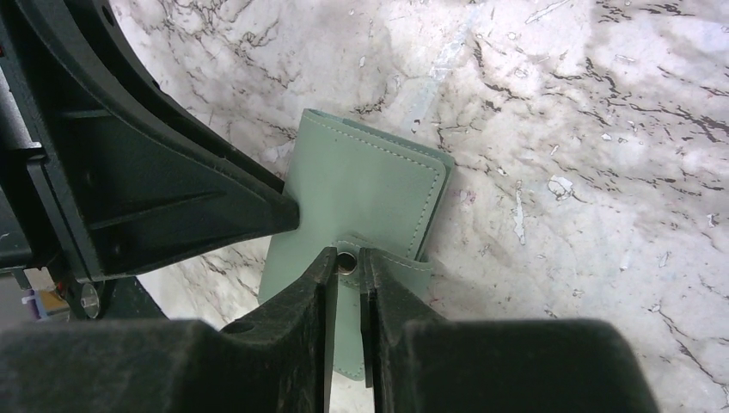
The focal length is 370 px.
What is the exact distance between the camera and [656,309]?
11.9 cm

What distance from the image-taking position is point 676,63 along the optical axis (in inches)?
4.41

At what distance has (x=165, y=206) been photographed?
14.6cm

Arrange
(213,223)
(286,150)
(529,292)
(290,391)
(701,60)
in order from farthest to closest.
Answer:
1. (286,150)
2. (213,223)
3. (529,292)
4. (701,60)
5. (290,391)

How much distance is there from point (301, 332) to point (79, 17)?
15.0 centimetres

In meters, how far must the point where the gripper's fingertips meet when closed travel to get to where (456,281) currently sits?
0.04

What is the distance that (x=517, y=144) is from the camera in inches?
5.41

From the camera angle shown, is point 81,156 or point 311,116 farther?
point 311,116

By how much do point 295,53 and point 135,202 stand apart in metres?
0.10

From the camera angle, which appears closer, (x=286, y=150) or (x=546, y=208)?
(x=546, y=208)

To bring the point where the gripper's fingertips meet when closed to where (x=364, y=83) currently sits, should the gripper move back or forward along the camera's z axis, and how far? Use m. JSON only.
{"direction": "forward", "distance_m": 0.019}

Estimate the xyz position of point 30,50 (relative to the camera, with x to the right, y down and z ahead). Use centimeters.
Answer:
(-10.1, -4.8, 11.1)

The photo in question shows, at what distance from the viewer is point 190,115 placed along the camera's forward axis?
0.17 meters

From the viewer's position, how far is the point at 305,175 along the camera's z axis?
0.17 metres

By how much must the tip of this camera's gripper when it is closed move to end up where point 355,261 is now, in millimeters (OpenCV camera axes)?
(2, 3, 7)

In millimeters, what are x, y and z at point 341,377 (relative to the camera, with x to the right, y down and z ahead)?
(-13, 86, 189)

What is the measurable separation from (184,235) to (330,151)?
7.2cm

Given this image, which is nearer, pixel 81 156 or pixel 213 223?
pixel 81 156

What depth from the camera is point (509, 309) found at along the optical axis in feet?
0.47

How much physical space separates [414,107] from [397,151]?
1.01 inches

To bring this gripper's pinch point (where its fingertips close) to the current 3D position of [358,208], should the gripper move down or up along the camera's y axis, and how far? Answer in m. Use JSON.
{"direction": "up", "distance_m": 0.019}

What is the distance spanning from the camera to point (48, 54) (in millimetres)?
116

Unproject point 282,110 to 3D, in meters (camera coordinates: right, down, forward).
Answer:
(-0.045, -0.052, 0.196)

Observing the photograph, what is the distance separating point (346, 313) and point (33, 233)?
0.384 ft

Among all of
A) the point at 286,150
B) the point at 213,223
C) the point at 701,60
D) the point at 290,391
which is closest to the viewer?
the point at 290,391

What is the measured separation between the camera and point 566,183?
0.13 metres

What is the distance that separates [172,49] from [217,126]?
2.72 inches
